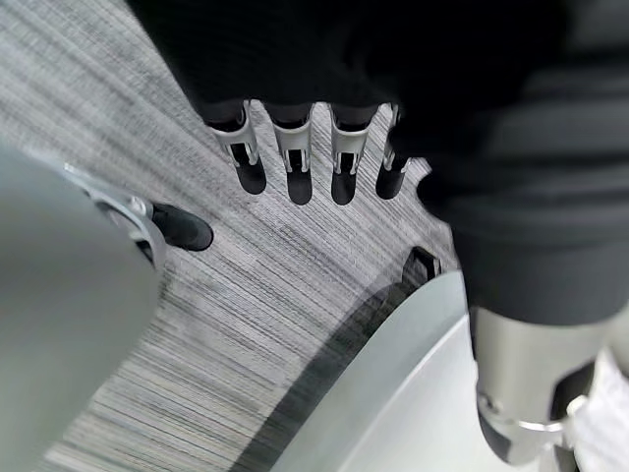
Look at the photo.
Nearer to camera: pixel <179, 219>, or pixel <534, 313>? Answer in a sentence.
Answer:
Pixel <534, 313> is closer.
I'm wondering how far pixel <404, 283> is from pixel <179, 307>. Tell me briefly.
Answer:
Close to 45.3 cm.
distance from camera to pixel <572, 296>? Tell me briefly.
Answer:
5.8 cm, roughly.
Given pixel <343, 280> and pixel <506, 129>, return the one closer to the camera. Answer in a sentence.
Answer:
Pixel <506, 129> is the nearer one.
Estimate the distance that separates pixel <343, 280> and pixel <506, 129>. Tell me briefly.
Answer:
Around 58.6 cm, point to point.
Tell me the distance from the camera to pixel <404, 283>. Answer in a sentence.
Answer:
It's 67.0 cm away.
